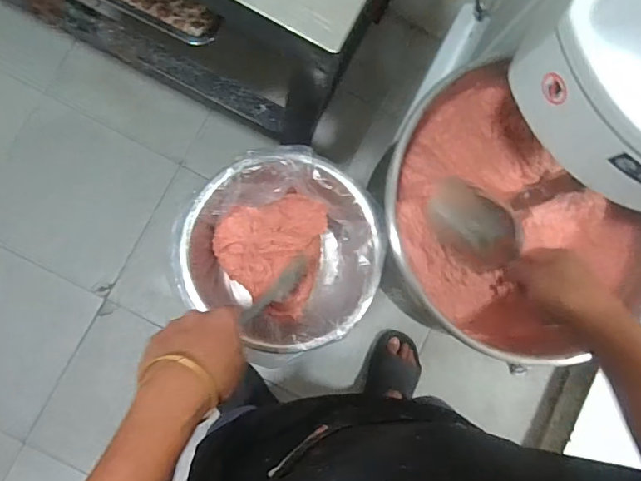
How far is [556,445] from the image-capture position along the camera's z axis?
127.1 cm

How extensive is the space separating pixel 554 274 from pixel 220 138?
1.022 metres

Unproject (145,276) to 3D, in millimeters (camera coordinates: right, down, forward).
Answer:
(-457, 94, 1248)

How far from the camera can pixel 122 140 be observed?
1.340 m

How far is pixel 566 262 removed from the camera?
1.538ft

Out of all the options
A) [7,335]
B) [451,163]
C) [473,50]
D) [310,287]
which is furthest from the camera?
[7,335]

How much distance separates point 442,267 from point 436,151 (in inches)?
7.78

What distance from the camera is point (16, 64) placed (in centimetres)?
128.1

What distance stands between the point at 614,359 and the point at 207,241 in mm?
545

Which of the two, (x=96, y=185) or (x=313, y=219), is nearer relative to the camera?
(x=313, y=219)

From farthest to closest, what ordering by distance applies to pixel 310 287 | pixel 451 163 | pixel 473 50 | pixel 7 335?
1. pixel 7 335
2. pixel 473 50
3. pixel 451 163
4. pixel 310 287

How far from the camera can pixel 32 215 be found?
4.209 ft

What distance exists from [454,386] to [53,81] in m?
1.353

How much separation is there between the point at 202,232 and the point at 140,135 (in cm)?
75.7

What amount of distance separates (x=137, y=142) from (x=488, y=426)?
1.223m

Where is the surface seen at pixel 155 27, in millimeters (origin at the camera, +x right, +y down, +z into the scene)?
(-284, -365, 831)

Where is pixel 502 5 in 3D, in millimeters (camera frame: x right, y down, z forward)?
(370, -478, 1010)

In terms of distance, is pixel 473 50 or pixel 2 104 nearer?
pixel 473 50

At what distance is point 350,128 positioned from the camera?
1377 millimetres

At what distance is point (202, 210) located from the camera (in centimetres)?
71.1

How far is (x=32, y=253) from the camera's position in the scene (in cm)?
125.2

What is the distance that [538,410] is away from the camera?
4.241 ft

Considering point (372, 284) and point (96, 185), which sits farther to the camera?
point (96, 185)
